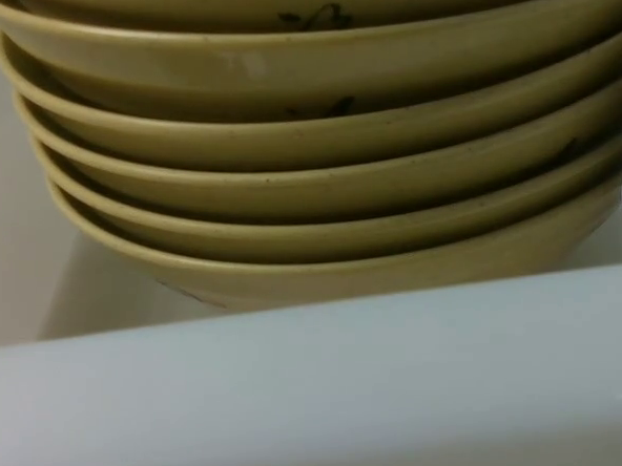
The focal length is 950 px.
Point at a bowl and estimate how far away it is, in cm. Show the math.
Pixel: (150, 73)
Endpoints: (14, 41), (616, 28)
Size in pixels = sqrt((616 - 14)^2 + (41 - 28)^2) = 602 px
Actual size: about 14.6 cm
Distance from the camera = focal length * actual size / size in pixels = 950 * 14.6 / 602 = 23.0 cm
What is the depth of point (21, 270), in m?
0.388
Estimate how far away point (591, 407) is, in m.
0.113
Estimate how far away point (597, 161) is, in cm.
24.9
